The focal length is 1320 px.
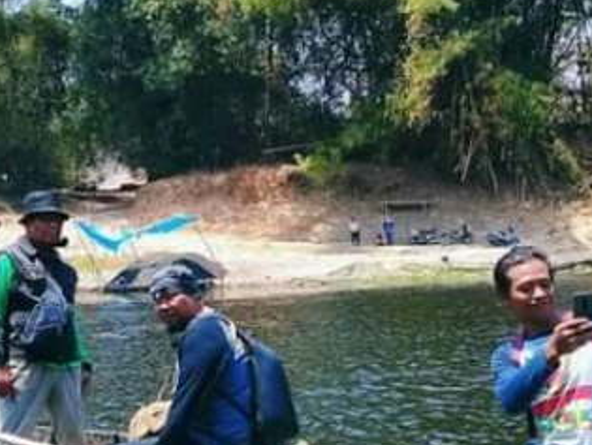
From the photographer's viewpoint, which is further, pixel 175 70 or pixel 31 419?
pixel 175 70

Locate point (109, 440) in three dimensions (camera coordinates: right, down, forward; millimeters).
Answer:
(-1471, 1725, 10307)

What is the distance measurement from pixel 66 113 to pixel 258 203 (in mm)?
8906

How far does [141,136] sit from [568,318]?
128 ft

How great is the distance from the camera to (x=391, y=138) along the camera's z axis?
39.1 meters

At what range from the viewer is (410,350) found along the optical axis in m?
18.3

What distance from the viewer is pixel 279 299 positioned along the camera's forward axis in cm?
2755

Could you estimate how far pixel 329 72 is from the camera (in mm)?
41978

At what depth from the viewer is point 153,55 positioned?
42.1 meters

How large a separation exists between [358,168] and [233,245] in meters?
5.77

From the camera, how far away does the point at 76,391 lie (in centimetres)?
905

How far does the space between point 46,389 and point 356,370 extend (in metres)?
8.30

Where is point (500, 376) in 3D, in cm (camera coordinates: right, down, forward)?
(94, 71, 611)

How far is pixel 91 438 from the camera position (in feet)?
34.0

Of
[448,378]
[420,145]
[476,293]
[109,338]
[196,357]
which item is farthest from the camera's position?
[420,145]

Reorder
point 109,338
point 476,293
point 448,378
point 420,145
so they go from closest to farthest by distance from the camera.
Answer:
point 448,378 < point 109,338 < point 476,293 < point 420,145

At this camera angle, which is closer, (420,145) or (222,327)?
(222,327)

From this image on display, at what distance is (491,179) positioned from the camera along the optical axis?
38.6 metres

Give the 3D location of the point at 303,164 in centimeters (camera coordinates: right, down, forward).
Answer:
(21, -174, 3952)

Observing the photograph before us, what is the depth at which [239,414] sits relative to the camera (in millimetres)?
7935

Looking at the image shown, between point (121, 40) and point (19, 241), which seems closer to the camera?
point (19, 241)

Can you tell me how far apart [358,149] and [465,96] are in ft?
13.1

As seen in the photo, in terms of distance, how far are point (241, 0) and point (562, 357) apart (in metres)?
32.9
